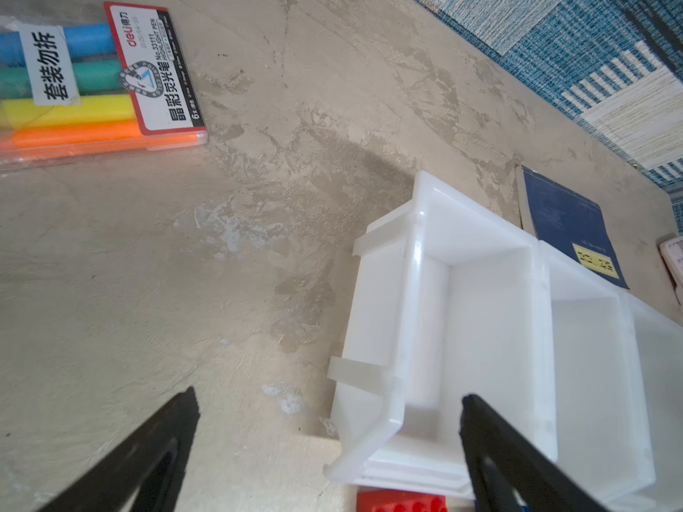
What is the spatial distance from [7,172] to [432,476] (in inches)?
11.93

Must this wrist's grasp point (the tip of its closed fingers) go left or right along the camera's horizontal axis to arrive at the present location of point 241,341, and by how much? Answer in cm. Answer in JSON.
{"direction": "left", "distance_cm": 6.2}

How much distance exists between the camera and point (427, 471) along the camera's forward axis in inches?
7.28

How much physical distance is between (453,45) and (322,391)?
442 mm

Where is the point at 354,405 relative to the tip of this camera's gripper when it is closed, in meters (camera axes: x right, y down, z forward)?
(0.012, 0.038, 0.085)

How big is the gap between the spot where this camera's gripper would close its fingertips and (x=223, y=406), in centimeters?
11.5

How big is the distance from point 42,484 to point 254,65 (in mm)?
287

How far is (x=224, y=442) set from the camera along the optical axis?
175mm

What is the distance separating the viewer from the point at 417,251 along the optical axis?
0.174 metres

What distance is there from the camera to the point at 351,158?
26.8 centimetres

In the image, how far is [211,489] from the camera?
167mm

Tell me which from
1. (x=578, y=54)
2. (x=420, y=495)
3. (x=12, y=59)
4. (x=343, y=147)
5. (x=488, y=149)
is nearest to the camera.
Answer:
(x=12, y=59)

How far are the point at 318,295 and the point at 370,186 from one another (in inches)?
4.41

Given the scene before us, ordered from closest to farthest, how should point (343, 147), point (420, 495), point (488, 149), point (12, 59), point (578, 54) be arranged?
point (12, 59) → point (420, 495) → point (343, 147) → point (488, 149) → point (578, 54)

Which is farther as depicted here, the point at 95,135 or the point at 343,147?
the point at 343,147

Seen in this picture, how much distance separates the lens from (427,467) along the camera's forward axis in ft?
0.604

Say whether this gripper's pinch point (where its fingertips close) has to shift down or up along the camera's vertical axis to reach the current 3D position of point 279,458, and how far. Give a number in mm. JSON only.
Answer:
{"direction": "down", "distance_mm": 74}

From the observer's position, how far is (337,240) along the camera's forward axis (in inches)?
9.50

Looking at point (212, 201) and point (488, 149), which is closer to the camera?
point (212, 201)

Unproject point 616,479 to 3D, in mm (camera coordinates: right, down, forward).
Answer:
(213, 162, 238)

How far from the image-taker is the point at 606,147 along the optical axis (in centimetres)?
55.7

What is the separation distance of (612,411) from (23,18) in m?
0.506

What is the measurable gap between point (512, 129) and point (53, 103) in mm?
491

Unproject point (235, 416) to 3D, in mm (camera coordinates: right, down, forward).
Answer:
(-67, 94, 180)

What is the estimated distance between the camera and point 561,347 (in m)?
0.300

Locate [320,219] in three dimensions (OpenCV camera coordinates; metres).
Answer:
(-0.018, -0.029, 0.238)

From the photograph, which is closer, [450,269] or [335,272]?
[335,272]
